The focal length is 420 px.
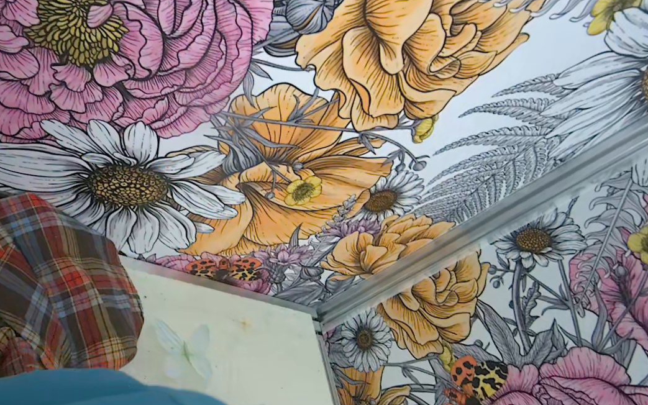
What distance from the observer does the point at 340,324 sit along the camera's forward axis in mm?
971

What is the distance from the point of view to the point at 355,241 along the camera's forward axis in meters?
0.790

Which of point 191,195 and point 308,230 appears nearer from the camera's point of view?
point 191,195

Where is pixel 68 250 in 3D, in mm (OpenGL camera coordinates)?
(-330, -58, -486)

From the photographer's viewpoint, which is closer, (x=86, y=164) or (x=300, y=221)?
(x=86, y=164)

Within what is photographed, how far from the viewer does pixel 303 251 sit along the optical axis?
0.768 metres

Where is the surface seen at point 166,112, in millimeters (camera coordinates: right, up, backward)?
(-185, 99, -460)

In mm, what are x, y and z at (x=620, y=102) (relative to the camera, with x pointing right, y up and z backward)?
(400, 130, -676)

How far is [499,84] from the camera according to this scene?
586mm

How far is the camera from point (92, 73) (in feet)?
1.306

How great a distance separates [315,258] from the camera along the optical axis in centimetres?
80.1

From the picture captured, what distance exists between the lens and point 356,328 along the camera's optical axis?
945mm

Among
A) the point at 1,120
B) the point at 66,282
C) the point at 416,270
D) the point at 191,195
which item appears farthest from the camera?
the point at 416,270

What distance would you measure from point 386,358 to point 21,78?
0.776 meters

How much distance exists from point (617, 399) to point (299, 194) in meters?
0.504

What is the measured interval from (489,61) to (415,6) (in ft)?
0.450

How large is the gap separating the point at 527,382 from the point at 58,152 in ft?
2.469

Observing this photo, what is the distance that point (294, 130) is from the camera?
539 mm

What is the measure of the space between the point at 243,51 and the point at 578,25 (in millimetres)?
388

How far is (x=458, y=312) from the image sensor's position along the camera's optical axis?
32.41 inches

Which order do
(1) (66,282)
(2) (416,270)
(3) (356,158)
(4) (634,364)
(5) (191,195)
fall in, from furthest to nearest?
(2) (416,270) > (4) (634,364) > (3) (356,158) > (5) (191,195) > (1) (66,282)

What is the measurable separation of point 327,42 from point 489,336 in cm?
56.1

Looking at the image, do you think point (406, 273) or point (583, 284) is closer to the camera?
point (583, 284)
